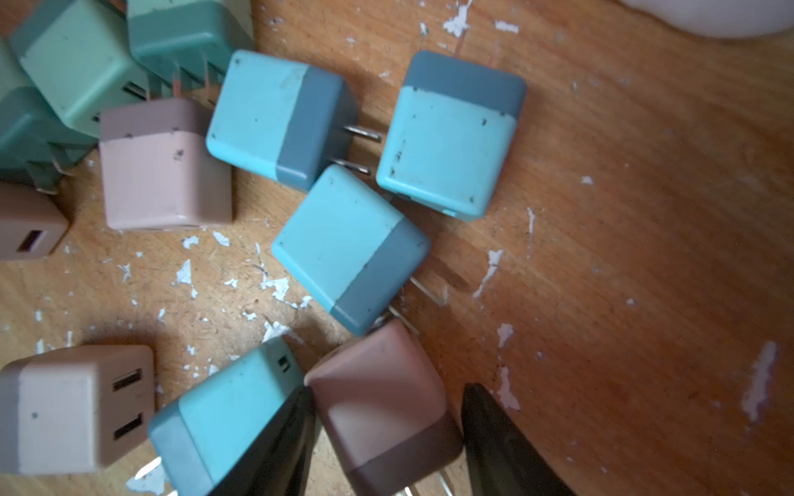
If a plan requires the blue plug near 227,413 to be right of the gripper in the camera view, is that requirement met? no
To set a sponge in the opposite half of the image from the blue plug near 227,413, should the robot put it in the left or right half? right
